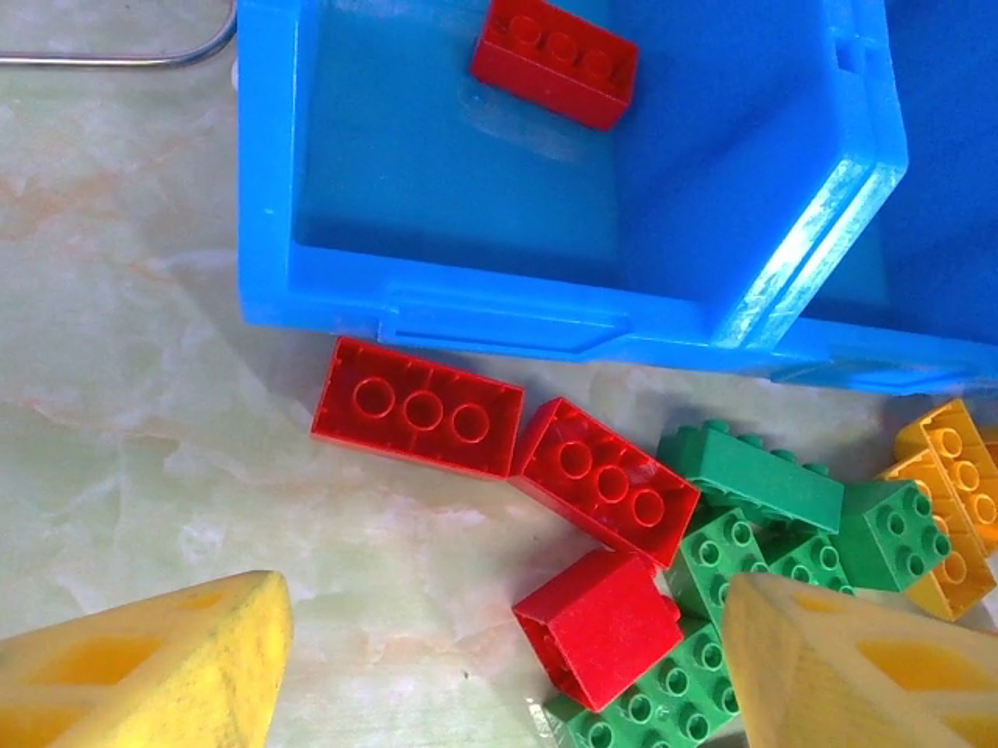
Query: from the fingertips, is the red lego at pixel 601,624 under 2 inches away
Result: no
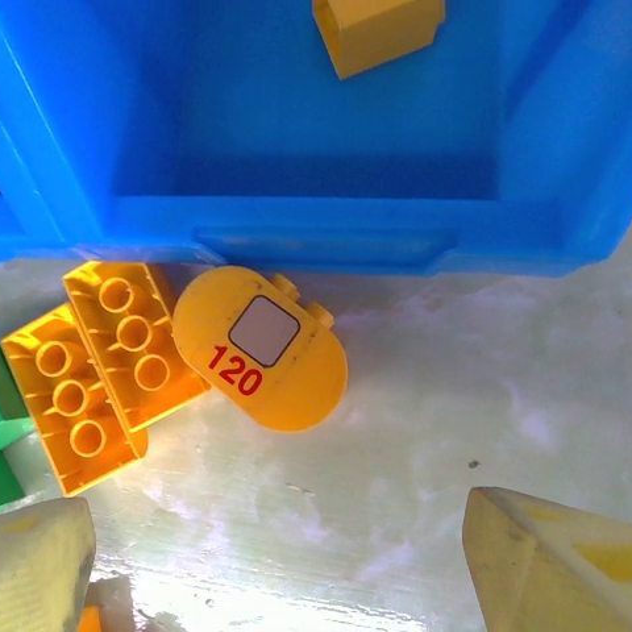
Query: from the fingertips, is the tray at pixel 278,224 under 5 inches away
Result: yes
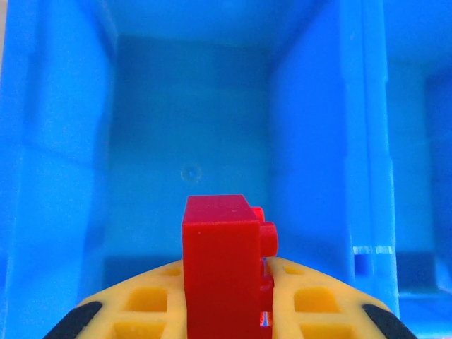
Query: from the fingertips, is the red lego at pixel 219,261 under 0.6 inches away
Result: no
